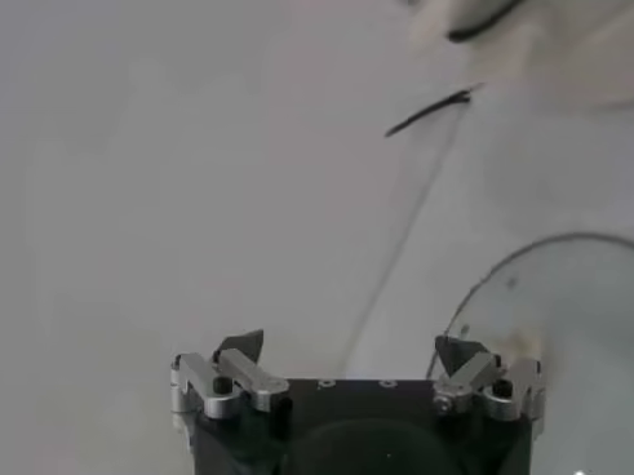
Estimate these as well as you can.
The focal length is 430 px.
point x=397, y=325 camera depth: 56.5 cm.
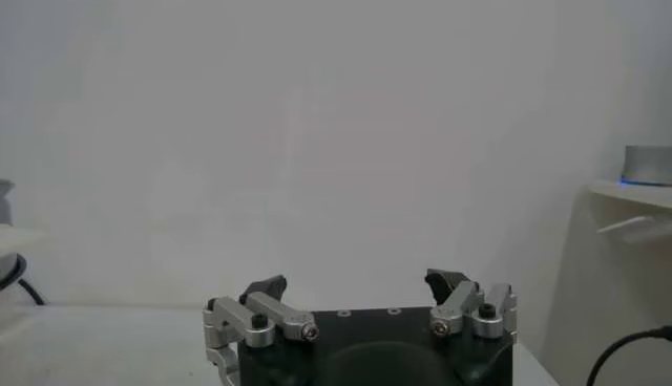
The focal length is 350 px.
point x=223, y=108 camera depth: 48.5 cm.
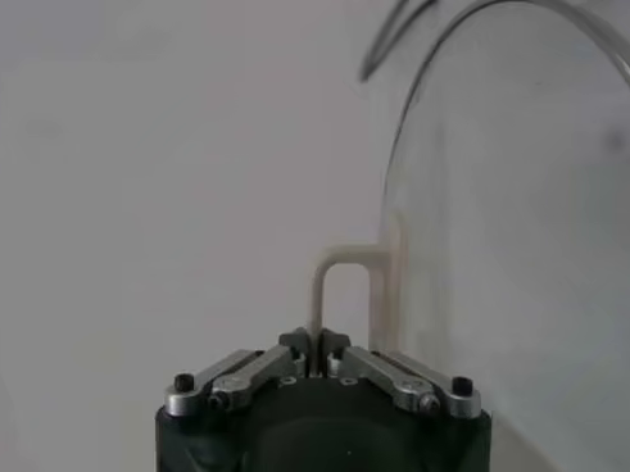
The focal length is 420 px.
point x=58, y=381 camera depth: 44.2 cm.
